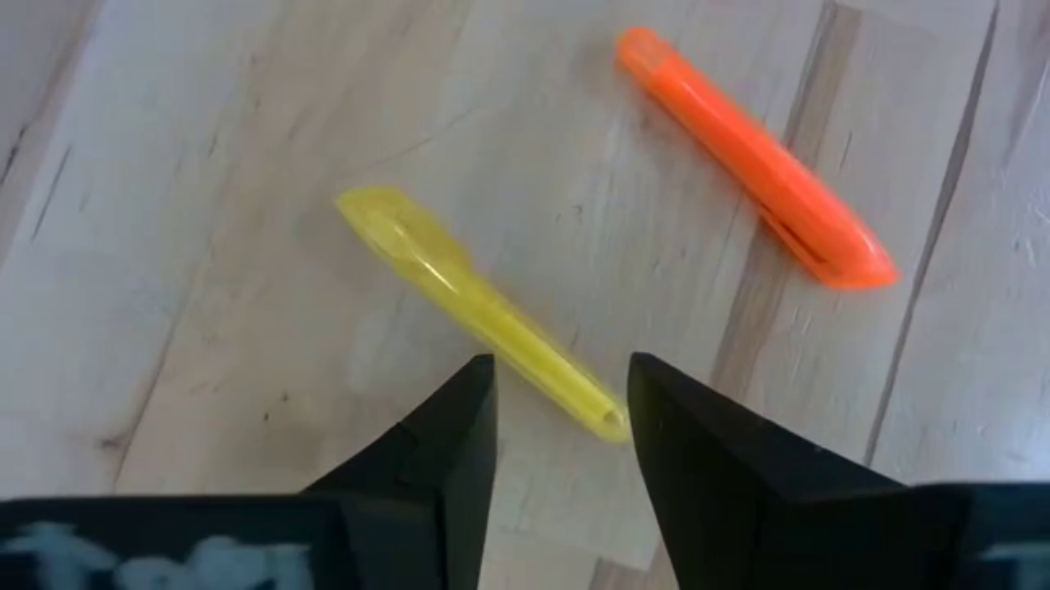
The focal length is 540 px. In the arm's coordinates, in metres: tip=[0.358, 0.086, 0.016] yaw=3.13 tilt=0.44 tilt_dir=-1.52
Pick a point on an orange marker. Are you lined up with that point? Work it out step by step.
Orange marker: pixel (755, 164)
Spot straight below the gripper: (569, 375)
Error right in the image ≈ 0.043 m
Error up in the image ≈ 0.050 m
Image right, in the arm's axes = (cos(yaw), sin(yaw)) = (cos(3.13), sin(3.13)) = (-1.000, 0.012)
Image up, in the arm's axes = (-sin(yaw), cos(yaw)) = (-0.012, -1.000)
Move = error right × image right + error up × image up = 0.043 × (-1.000, 0.012) + 0.050 × (-0.012, -1.000) = (-0.044, -0.049) m
Target = tip + move = (0.358, 0.086) + (-0.044, -0.049) = (0.314, 0.037) m
Length of the move = √((-0.044)² + (-0.049)²) = 0.066 m
Lined up (within 0.02 m)? 0.066 ≥ 0.02, so no
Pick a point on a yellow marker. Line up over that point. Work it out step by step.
Yellow marker: pixel (476, 312)
Spot straight below the gripper: (569, 375)
Error right in the image ≈ -0.022 m
Error up in the image ≈ 0.015 m
Image right, in the arm's axes = (cos(yaw), sin(yaw)) = (cos(3.13), sin(3.13)) = (-1.000, 0.012)
Image up, in the arm's axes = (-sin(yaw), cos(yaw)) = (-0.012, -1.000)
Move = error right × image right + error up × image up = -0.022 × (-1.000, 0.012) + 0.015 × (-0.012, -1.000) = (0.022, -0.015) m
Target = tip + move = (0.358, 0.086) + (0.022, -0.015) = (0.380, 0.071) m
Length of the move = √(0.022² + (-0.015)²) = 0.027 m
Lined up before the move (within 0.02 m)? 0.027 ≥ 0.02, so no
